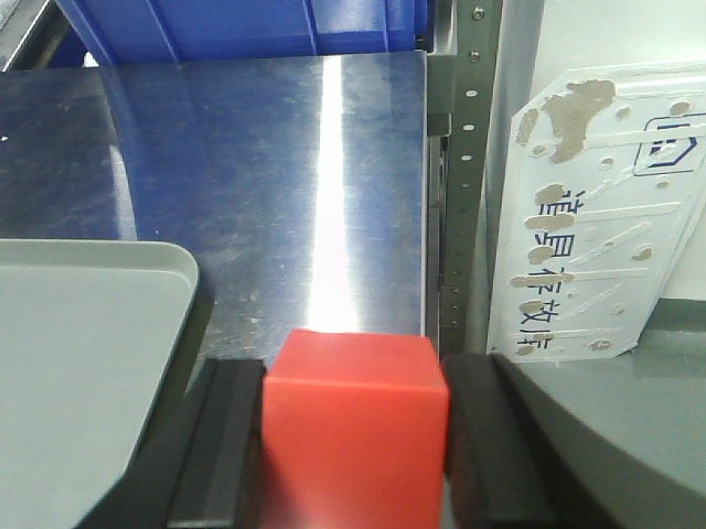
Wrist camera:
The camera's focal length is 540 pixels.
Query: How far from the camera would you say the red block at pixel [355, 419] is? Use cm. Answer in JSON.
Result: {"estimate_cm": 9.5}
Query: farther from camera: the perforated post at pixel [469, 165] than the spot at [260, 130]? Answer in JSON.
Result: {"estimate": true}
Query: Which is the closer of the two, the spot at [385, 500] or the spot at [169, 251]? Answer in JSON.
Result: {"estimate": "spot at [385, 500]"}
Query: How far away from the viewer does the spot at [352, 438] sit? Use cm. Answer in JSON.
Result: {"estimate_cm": 9.6}
